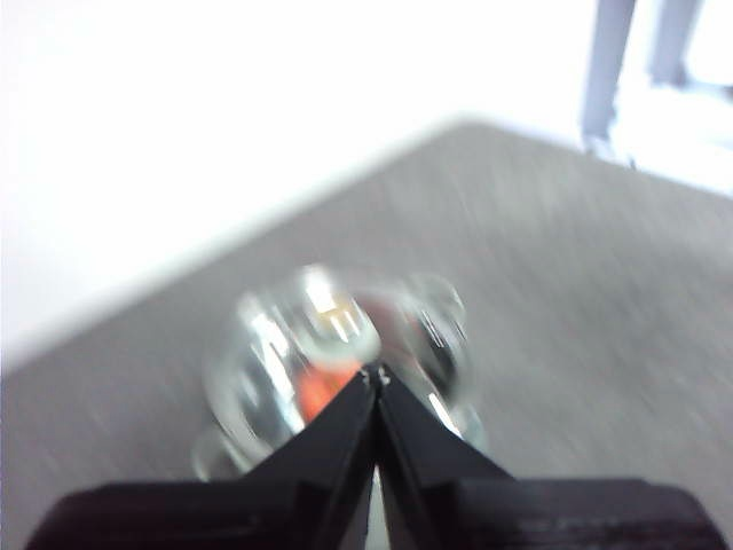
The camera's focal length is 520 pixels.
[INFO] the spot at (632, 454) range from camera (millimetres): 533
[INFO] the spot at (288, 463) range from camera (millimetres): 83
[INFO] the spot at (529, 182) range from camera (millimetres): 948
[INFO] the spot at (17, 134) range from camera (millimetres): 623
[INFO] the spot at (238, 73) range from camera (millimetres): 787
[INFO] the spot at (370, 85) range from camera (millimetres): 983
